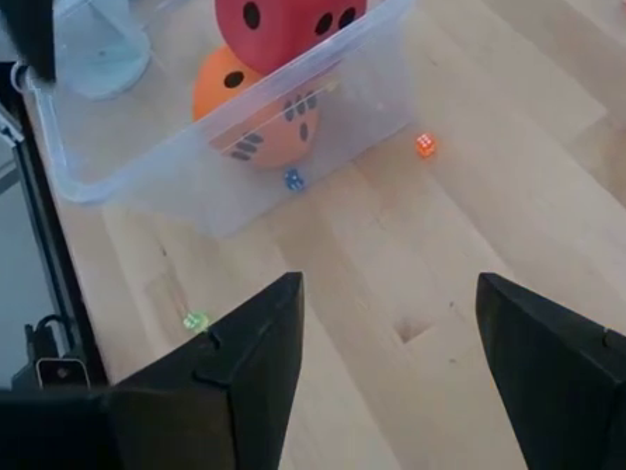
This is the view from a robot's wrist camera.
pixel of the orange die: x=270, y=136
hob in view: no
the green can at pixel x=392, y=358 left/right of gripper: not in frame
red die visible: yes
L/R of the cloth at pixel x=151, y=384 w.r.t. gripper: not visible
